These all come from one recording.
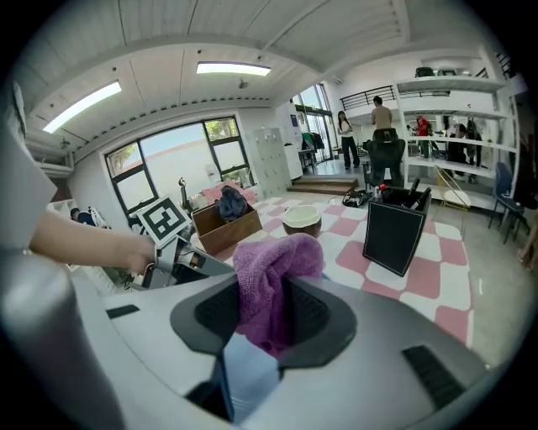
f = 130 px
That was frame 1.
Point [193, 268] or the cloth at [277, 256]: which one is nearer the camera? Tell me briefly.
the cloth at [277, 256]
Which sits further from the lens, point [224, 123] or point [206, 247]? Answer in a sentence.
Point [224, 123] sits farther back.
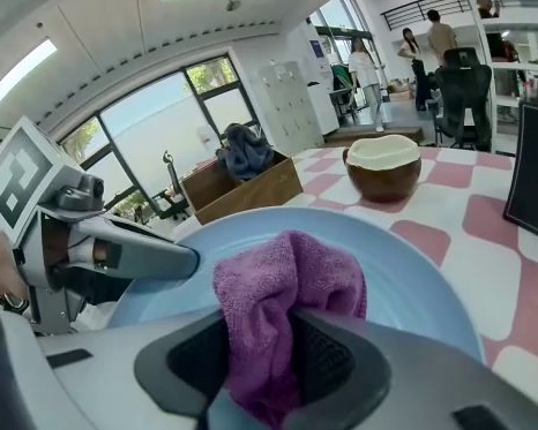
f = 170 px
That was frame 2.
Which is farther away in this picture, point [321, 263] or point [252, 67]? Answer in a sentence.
Point [252, 67] is farther.
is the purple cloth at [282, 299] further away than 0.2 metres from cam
Nope
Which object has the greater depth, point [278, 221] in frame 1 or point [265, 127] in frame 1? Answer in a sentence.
It would be point [265, 127] in frame 1.
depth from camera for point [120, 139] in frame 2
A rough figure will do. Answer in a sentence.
I'd estimate 2.3 metres.
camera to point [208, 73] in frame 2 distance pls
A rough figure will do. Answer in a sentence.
Its depth is about 2.7 metres.
